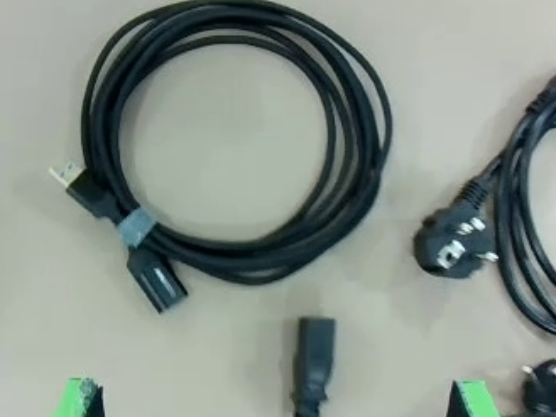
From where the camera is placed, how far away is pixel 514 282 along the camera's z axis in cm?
32.4

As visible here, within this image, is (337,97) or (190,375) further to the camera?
(337,97)

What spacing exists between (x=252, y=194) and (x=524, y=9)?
0.219 m

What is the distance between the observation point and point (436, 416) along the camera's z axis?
1.014 ft

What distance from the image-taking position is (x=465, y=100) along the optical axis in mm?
342

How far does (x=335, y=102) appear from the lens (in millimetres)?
323

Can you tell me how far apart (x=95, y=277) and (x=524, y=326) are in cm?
23.6

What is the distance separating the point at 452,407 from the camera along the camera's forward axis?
0.427 feet

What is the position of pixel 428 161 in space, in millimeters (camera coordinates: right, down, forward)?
(83, -26, 331)

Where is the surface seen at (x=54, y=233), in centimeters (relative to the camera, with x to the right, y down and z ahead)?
(-11.0, 1.2, 28.9)

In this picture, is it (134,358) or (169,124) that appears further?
(169,124)

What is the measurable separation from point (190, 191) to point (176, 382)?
0.095m

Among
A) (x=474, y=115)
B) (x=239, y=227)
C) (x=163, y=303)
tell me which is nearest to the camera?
(x=163, y=303)

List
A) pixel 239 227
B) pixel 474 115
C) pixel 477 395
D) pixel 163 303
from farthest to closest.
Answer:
pixel 474 115 > pixel 239 227 > pixel 163 303 > pixel 477 395

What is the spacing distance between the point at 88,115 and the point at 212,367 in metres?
0.140

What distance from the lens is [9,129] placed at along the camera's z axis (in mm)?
293

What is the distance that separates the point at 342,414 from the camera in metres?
0.301

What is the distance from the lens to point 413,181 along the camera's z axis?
328 mm

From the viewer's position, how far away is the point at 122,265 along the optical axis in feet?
0.961

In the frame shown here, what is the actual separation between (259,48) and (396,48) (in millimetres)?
79

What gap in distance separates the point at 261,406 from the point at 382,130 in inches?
6.25

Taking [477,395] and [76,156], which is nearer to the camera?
[477,395]

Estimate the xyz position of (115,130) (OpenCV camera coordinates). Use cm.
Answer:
(-7.9, -3.9, 29.2)
